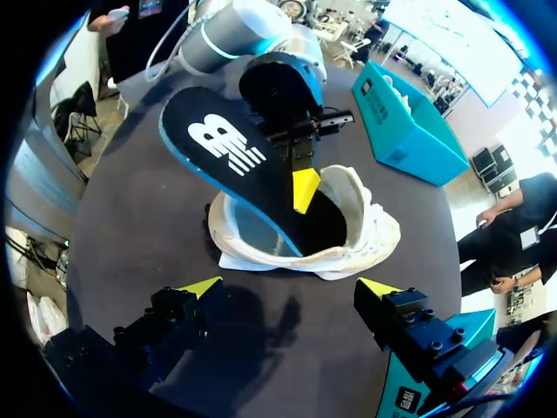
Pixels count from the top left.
**Question:** depth from camera for the spot at pixel (x=290, y=320)
**Answer:** 0.226 metres.

**Question:** Determine whether the spot at pixel (x=226, y=248) is positioned at a distance of less than 0.3 metres from the camera.
**Answer:** Yep.

**Question:** Report the depth value at the spot at pixel (x=403, y=198).
**Answer:** 0.373 metres.

**Question:** What is the distance between the camera and the spot at pixel (x=370, y=144)?
**Answer:** 0.414 metres.

**Question:** How far does the camera sit from the spot at pixel (x=396, y=300)?
**Answer:** 0.064 metres.

**Question:** Distance of the spot at pixel (x=149, y=231) from camera < 0.14 metres?
**Answer:** Nope.

**Question:** How long would a straight line from the spot at pixel (x=396, y=300) to the spot at pixel (x=226, y=248) be?
**Answer:** 0.153 metres.

**Question:** Camera-to-spot at pixel (x=316, y=84) range?
**Answer:** 0.192 metres.

